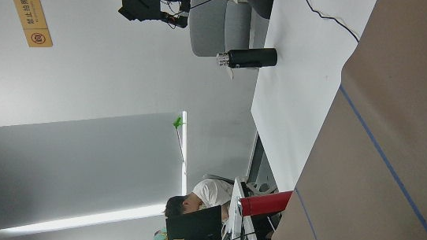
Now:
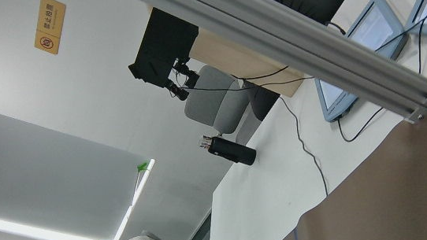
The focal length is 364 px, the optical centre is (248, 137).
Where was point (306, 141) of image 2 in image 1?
[320, 8]
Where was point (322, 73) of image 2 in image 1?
out of view
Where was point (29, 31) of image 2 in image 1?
[18, 34]
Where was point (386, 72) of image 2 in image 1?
out of view
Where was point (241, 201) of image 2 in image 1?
[279, 101]
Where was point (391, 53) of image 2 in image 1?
out of view
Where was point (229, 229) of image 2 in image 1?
[279, 132]
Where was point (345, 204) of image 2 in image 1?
[382, 31]
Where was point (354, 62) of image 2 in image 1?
out of view
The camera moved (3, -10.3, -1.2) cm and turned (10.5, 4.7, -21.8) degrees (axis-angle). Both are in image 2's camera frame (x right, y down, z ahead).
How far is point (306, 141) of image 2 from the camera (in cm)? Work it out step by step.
Same point in image 1: (320, 8)
Lens distortion: small
With the camera's turn undone = (320, 8) rotated by (-10.5, -4.7, 21.8) degrees = (316, 107)
Shift in y = 107 - 141 = -34 px
Pixels from centre = 107 - 137 = -30 px
Depth = (focal length × move down - pixels from centre × move ahead) / shift = (364 × (-10.3) - (-30) × (-1.2)) / (-34) = (-3749.2 - 36) / (-34) = -3785.2 / (-34) = 111.3 cm
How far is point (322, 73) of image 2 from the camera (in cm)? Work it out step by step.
Same point in image 1: out of view, so can't triangulate
Depth ≈ 50.5 cm
